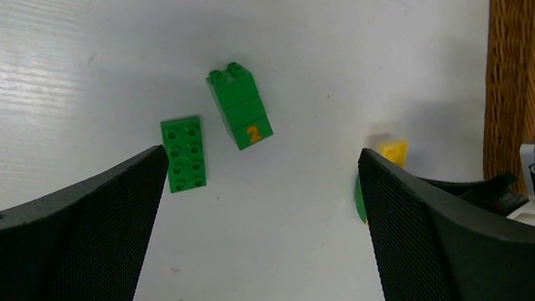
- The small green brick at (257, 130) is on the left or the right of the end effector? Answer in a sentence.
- Compared with the jaws, the small green brick at (257, 130) is off to the left.
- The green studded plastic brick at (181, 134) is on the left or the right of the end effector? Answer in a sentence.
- Compared with the jaws, the green studded plastic brick at (181, 134) is off to the left.
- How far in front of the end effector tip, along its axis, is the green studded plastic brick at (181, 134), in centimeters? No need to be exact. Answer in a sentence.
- The axial distance from the jaws to the green studded plastic brick at (181, 134) is 9 cm.
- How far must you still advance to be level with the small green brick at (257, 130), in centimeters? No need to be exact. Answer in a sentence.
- Along the tool axis, the small green brick at (257, 130) sits beyond the tool tip by 9 cm.
